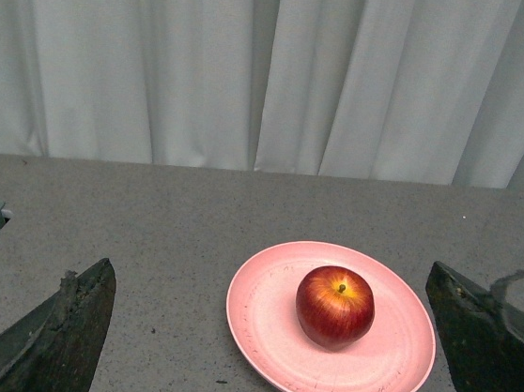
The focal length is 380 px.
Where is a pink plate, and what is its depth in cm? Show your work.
Location: (382, 368)
Opposite edges: (234, 278), (427, 375)
Size in the image = sqrt((427 - 234)^2 + (375 - 278)^2) = 216 px
Real size: about 22.0 cm
Distance = focal length * real size / size in the image = 380 * 22.0 / 216 = 38.7 cm
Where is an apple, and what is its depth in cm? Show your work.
Location: (334, 297)
Opposite edges: (335, 266), (335, 350)
Size in the image = 350 - 266 = 84 px
Real size: about 8.4 cm
Distance = focal length * real size / size in the image = 380 * 8.4 / 84 = 38.0 cm
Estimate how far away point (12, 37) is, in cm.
63.0
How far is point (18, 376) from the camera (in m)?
0.062
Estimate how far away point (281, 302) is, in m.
0.446
